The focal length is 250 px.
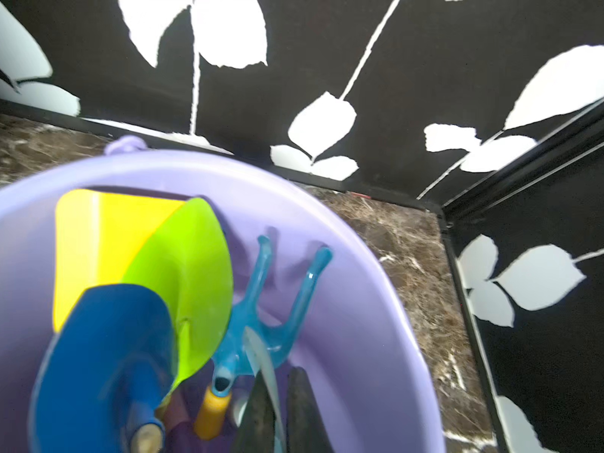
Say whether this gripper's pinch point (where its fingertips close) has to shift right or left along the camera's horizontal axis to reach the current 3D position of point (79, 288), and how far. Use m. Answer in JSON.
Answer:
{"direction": "left", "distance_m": 0.091}

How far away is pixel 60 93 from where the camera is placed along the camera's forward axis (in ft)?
0.947

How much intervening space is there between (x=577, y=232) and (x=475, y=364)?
202 mm

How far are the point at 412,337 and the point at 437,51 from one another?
276 mm

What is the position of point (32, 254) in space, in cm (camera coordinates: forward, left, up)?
(9.7, 11.6, -1.1)

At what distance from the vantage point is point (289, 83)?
0.297 metres

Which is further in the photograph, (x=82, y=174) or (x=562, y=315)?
(x=562, y=315)

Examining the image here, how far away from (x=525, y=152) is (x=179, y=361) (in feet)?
1.637

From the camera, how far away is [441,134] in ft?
1.201

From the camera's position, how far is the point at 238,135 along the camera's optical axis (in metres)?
0.356

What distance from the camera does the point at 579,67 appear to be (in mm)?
299

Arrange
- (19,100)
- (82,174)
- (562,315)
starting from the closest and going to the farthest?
(82,174), (19,100), (562,315)

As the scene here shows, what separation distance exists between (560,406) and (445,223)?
27.4cm

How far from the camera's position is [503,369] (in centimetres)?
40.3

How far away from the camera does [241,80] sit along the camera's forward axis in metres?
0.290

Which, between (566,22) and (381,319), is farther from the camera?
(566,22)

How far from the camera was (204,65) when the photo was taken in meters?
0.274

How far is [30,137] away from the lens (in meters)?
0.262

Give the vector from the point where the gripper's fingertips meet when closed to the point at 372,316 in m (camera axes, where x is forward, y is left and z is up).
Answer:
(0.045, -0.045, 0.008)

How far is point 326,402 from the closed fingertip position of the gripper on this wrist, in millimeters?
90

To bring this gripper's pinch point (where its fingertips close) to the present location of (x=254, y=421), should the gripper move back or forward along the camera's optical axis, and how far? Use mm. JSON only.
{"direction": "back", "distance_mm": 29}

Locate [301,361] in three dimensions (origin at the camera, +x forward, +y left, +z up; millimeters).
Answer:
(189, 1, -94)

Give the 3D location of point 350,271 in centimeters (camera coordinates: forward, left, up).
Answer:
(14.3, -2.6, -2.3)

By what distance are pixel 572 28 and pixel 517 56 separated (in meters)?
0.039

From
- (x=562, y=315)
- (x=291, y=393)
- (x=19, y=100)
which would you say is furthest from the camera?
(x=562, y=315)

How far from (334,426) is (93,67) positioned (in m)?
0.394

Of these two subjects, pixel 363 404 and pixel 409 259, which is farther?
pixel 409 259
